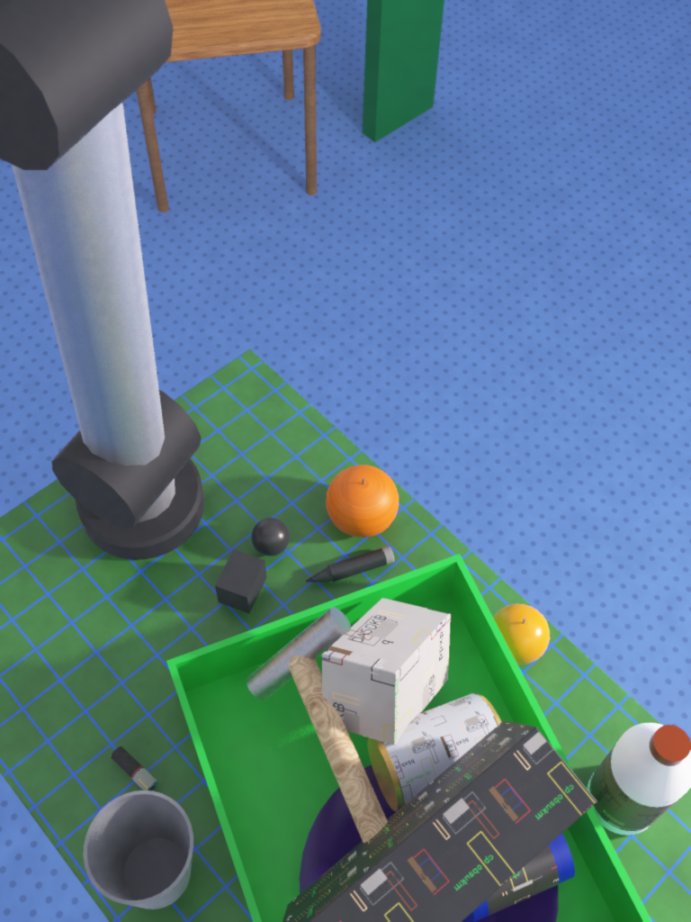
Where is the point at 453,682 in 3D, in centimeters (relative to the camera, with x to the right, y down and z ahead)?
(10.6, 21.9, 101.9)

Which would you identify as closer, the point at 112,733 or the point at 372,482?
the point at 112,733

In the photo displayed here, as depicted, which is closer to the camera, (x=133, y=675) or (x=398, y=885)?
(x=398, y=885)

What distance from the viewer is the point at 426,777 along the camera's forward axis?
0.880 meters

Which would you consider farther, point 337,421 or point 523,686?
point 337,421

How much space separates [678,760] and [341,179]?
2114 mm

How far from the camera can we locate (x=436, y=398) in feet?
7.540

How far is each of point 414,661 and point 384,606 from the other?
9.0 centimetres

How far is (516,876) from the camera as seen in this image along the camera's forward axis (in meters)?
0.849

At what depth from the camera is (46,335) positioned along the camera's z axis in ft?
7.802

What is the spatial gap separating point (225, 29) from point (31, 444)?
1.002 meters

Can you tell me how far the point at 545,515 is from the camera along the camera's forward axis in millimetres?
2139

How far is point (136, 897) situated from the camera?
906mm

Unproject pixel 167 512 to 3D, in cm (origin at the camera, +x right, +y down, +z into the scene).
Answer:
(-18.7, 5.4, 108.1)

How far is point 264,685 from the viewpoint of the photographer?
0.945 meters

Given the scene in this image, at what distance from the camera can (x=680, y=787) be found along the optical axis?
846 millimetres

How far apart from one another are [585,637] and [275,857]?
1189 mm
